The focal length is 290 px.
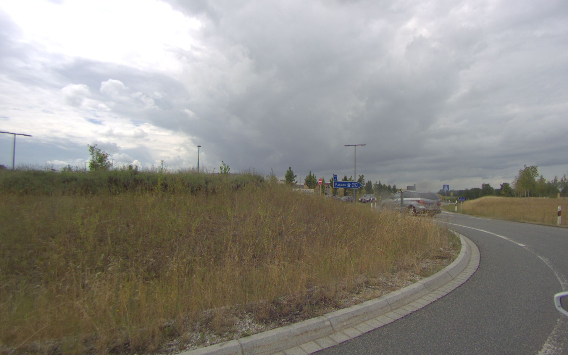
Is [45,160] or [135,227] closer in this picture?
[135,227]

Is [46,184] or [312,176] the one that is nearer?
[46,184]

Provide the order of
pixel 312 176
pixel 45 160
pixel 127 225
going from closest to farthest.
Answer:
pixel 127 225 → pixel 45 160 → pixel 312 176

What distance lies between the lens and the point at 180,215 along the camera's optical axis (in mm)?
6559

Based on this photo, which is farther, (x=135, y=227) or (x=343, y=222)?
(x=343, y=222)

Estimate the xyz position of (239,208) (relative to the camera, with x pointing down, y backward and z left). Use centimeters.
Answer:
(75, -791, 126)

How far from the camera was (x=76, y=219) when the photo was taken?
17.4 ft

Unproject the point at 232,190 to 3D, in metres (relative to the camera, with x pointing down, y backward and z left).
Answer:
(0.37, -9.84, 1.81)

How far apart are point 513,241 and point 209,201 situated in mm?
8857

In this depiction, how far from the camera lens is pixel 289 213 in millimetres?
8000

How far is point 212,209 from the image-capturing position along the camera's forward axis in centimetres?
758

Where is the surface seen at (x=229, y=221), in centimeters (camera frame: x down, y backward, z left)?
(94, -682, 133)

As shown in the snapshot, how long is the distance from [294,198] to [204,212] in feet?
12.7

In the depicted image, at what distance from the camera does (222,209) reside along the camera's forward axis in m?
7.63

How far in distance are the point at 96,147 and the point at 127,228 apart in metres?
8.19

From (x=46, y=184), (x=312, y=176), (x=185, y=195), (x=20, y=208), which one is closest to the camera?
(x=20, y=208)

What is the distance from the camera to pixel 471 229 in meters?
11.0

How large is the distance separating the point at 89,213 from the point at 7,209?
1.66m

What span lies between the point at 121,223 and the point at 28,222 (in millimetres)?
1433

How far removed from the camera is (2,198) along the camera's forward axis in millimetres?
6982

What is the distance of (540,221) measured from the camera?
50.8 ft

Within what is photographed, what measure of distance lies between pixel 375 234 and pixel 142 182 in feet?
23.8

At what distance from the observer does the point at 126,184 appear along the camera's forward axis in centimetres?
872
